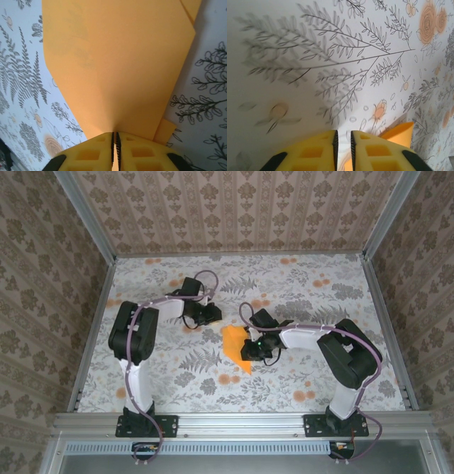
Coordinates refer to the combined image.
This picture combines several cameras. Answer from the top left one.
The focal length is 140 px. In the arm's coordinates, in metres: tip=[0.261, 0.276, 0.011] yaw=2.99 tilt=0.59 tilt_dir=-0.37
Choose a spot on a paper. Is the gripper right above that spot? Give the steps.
Paper: pixel (117, 64)
Where the gripper would land: (117, 137)
Offset right in the picture: about 0.002 m
Offset up in the picture: about 0.050 m
Picture right, in the arm's axes = (cos(yaw), sin(yaw)) = (cos(2.99), sin(2.99)) = (-0.989, 0.151)
Picture up, in the arm's axes = (-sin(yaw), cos(yaw)) = (-0.151, -0.989)
Move = offset right * picture right + offset up * picture up = 0.002 * (-0.989, 0.151) + 0.050 * (-0.151, -0.989) = (-0.010, -0.049) m
New position = tip + move = (0.261, 0.276) + (-0.010, -0.049) = (0.251, 0.227) m
Length of the move = sqrt((-0.010)^2 + (-0.049)^2) = 0.050 m
Lined up (within 0.02 m)? 0.050 >= 0.02, so no
